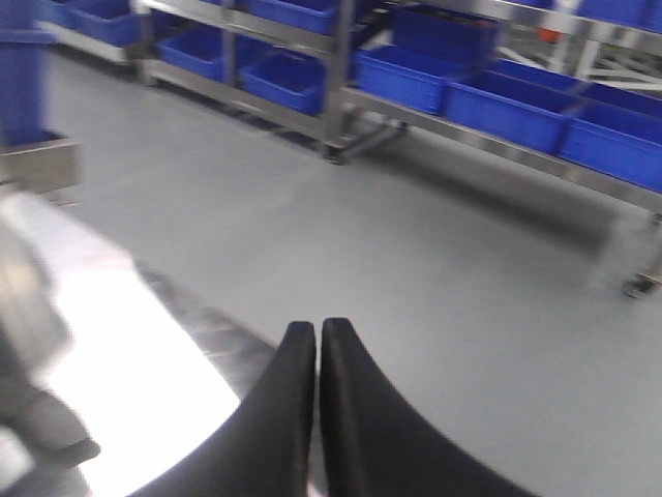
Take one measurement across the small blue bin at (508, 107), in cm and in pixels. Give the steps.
True size ≈ 48.9 cm
Opposite edges: (448, 87), (566, 127)
Apparent size = √((566 − 448)² + (127 − 87)²) = 125 px
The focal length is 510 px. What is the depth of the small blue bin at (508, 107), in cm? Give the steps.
Distance = focal length × true size / apparent size = 510 × 48.9 / 125 = 199.5 cm
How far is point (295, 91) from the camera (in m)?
2.834
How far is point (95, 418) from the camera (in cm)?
38.1
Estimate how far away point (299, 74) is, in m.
2.876
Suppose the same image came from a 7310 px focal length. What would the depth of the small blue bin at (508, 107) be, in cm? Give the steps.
Distance = focal length × true size / apparent size = 7310 × 48.9 / 125 = 2859.7 cm
